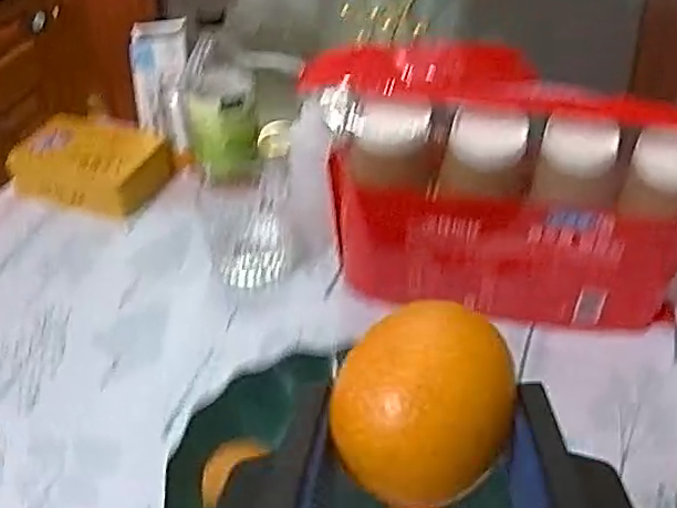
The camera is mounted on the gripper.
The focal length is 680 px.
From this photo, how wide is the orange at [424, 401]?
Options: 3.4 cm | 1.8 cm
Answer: 3.4 cm
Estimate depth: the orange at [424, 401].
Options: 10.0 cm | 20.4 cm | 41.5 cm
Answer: 10.0 cm
